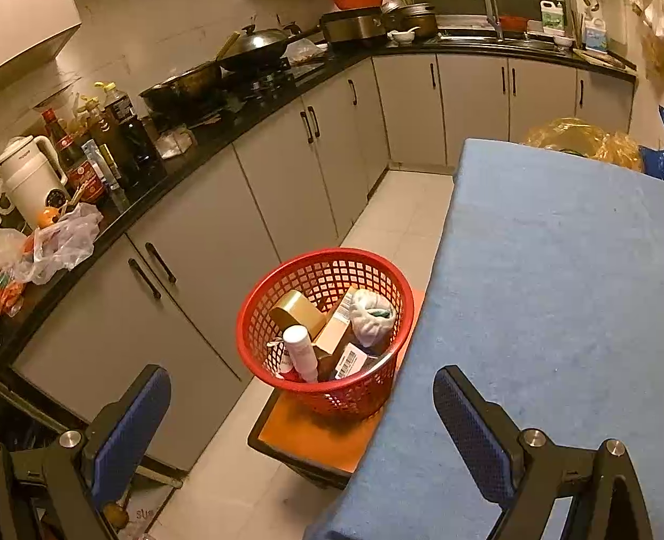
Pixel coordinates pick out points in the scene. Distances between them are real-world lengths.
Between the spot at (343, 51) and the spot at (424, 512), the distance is 1.88 m.
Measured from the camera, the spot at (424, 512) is 0.20 m away.
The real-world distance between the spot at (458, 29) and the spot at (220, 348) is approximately 2.18 m.
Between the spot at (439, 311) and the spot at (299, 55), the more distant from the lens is the spot at (299, 55).
